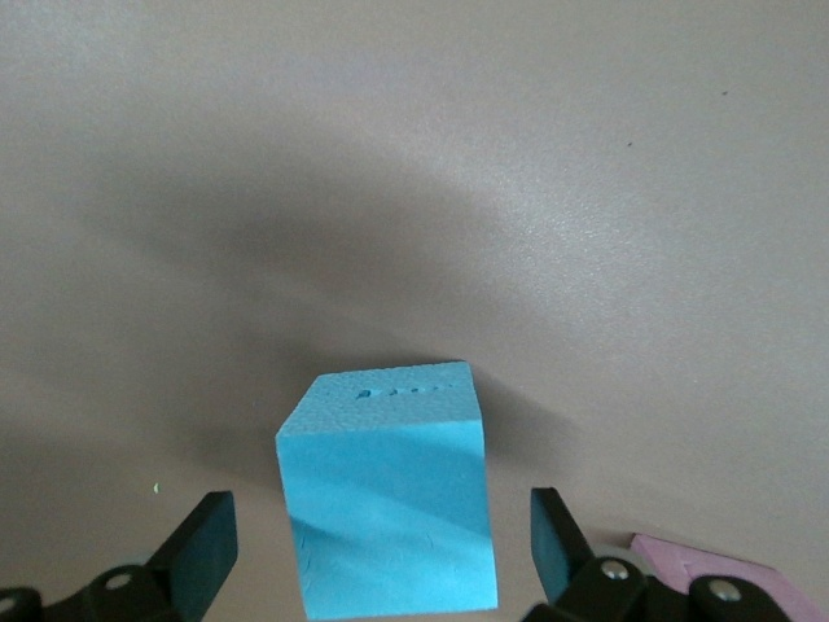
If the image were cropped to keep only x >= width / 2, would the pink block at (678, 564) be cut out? no
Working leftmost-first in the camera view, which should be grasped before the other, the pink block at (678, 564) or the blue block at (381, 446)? the blue block
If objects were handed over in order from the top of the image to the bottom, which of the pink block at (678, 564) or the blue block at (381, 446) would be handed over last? the pink block
